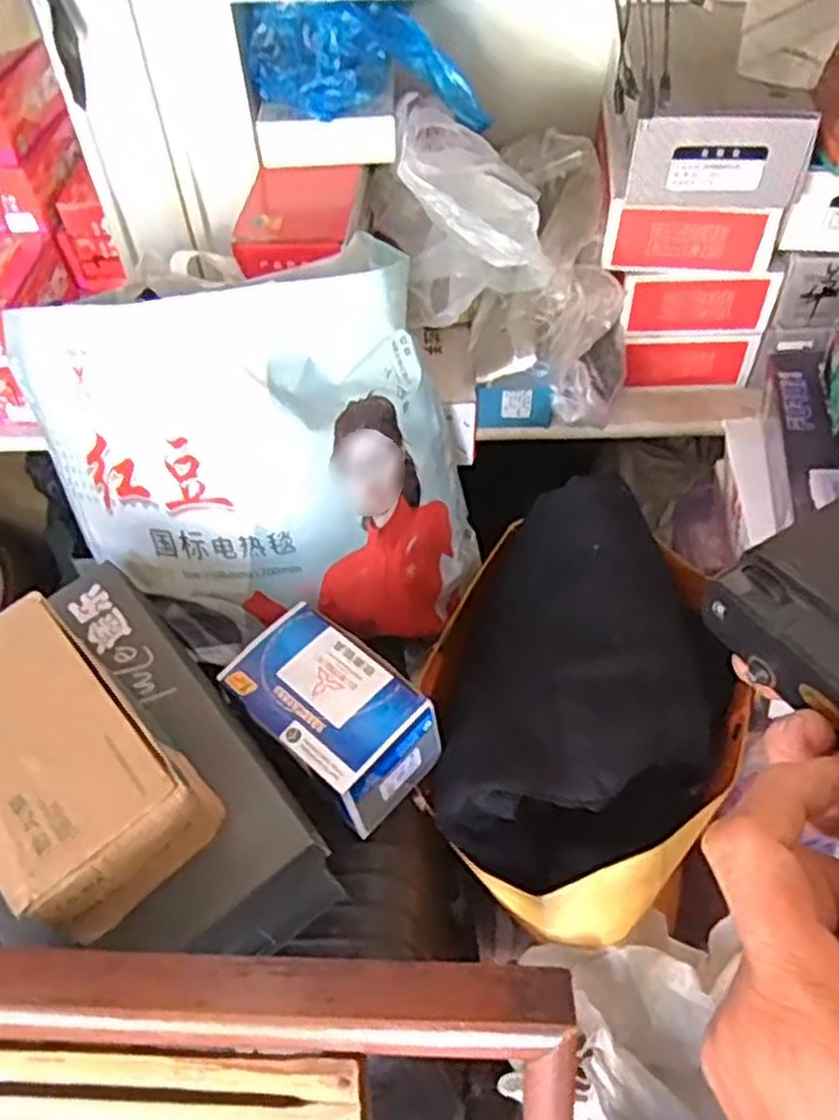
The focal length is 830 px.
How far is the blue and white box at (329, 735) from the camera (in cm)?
61.7
